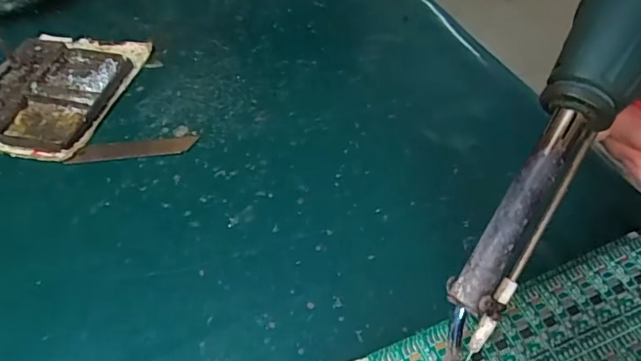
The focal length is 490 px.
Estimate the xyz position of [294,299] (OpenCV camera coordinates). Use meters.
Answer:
(-0.015, 0.069, 0.283)

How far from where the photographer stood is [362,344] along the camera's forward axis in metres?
0.264

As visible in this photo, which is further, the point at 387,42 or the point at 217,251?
the point at 387,42

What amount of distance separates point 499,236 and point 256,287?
0.158 metres

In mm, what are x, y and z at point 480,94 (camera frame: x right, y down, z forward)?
(125, -68, 384)

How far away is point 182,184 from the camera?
1.149 ft

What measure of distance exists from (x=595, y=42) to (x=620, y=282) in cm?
10.8

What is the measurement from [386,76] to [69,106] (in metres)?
0.264

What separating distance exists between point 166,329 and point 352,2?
35.5 cm

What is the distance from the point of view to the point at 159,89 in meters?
0.424

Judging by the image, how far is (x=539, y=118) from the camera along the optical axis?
346 mm

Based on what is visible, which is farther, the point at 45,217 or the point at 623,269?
the point at 45,217

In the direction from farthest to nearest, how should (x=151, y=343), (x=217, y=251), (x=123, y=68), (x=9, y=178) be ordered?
(x=123, y=68) → (x=9, y=178) → (x=217, y=251) → (x=151, y=343)

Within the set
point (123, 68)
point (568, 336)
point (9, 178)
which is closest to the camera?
point (568, 336)

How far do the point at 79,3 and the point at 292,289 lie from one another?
42.6 cm

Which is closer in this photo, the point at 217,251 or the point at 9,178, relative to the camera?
the point at 217,251

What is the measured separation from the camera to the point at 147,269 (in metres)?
0.304

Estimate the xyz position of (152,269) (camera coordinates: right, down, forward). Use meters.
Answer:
(-0.104, 0.055, 0.304)

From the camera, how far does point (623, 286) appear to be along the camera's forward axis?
0.216 metres

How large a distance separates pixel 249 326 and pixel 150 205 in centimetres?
11.9

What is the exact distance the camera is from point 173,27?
487 mm

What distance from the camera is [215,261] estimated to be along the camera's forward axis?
11.97 inches

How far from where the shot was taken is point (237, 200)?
336mm
